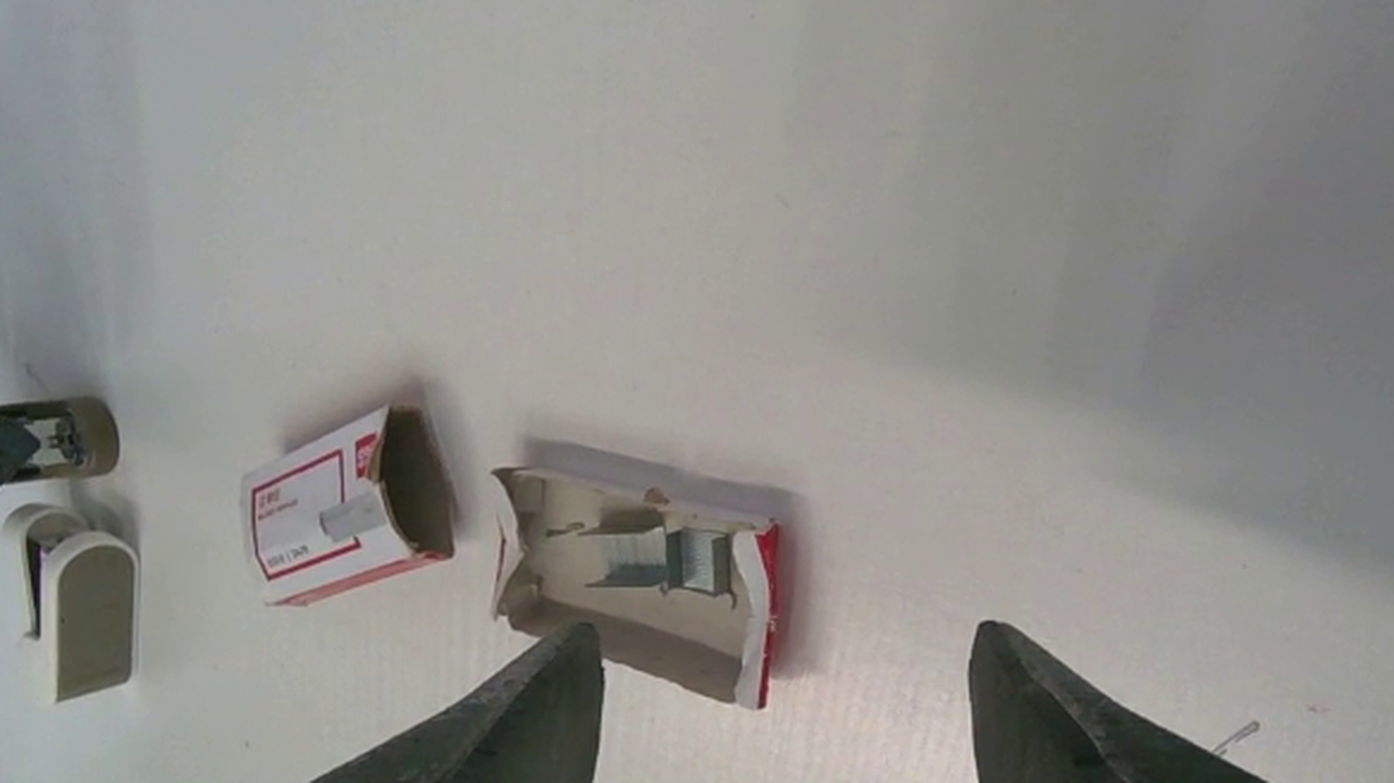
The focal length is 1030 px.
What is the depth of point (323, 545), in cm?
26.3
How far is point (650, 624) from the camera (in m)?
0.233
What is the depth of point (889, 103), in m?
0.182
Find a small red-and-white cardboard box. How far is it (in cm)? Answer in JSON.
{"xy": [347, 500], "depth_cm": 25.5}
